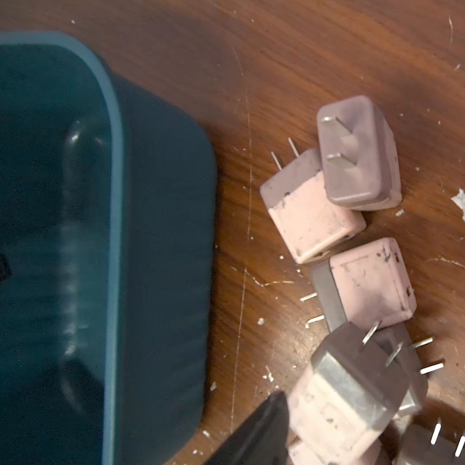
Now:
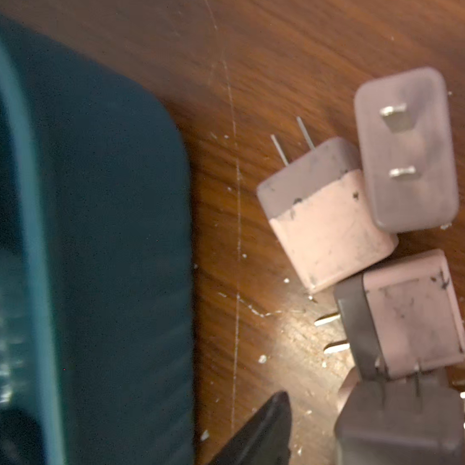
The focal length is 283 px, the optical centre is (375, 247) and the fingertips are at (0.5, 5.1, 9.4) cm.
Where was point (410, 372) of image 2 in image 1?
[368, 329]
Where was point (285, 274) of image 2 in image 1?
[280, 252]
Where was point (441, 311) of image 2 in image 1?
[385, 279]
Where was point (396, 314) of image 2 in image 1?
[354, 283]
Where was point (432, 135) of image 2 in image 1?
[364, 137]
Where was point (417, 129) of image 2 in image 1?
[354, 134]
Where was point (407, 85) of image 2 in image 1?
[347, 105]
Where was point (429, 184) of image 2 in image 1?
[362, 170]
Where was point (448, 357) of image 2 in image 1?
[394, 315]
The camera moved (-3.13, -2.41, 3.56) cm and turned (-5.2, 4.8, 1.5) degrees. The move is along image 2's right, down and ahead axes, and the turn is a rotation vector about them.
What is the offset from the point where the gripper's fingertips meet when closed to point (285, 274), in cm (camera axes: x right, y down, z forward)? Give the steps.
Same point in image 1: (280, 252)
Lens distortion: small
Corrected for the turn = (280, 252) rotated by (5.2, -4.8, -1.5) degrees = (252, 229)
Parallax in y = 229 - 274 = -45 px
Pixels from centre = 229 - 247 = -18 px
Depth = (focal length × move down - pixels from centre × move ahead) / parallax = (283 × (-2.41) - (-18) × 3.56) / (-45) = (-682.03 - (-64.08)) / (-45) = -617.95 / (-45) = 13.7 cm
Right of the camera = (x - centre x) × depth / focal length = (285 - 375) × 13.7 / 283 = -4.4 cm
Down from the camera = (y - centre y) × depth / focal length = (274 - 247) × 13.7 / 283 = 1.3 cm
Offset = (right, down, depth) - fingertips = (-4.4, 1.3, 13.7) - (0.5, 5.1, 9.4) = (-4.9, -3.8, 4.3) cm
Between the fingers? no
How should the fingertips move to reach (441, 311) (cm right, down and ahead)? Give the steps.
Same point in image 1: (385, 279)
Lens distortion: small
Corrected for the turn = (385, 279) rotated by (5.2, -4.8, -1.5) degrees = (362, 253)
Parallax in x = 362 - 441 = -79 px
Pixels from centre = 362 - 375 = -13 px
Depth = (focal length × move right - pixels from centre × move ahead) / parallax = (283 × (-3.13) - (-13) × 3.56) / (-79) = (-885.79 - (-46.28)) / (-79) = -839.51 / (-79) = 10.6 cm
Right of the camera = (x - centre x) × depth / focal length = (441 - 375) × 10.6 / 283 = 2.5 cm
Down from the camera = (y - centre y) × depth / focal length = (311 - 247) × 10.6 / 283 = 2.4 cm
Offset = (right, down, depth) - fingertips = (2.5, 2.4, 10.6) - (0.5, 5.1, 9.4) = (2.0, -2.7, 1.2) cm
Between the fingers? no
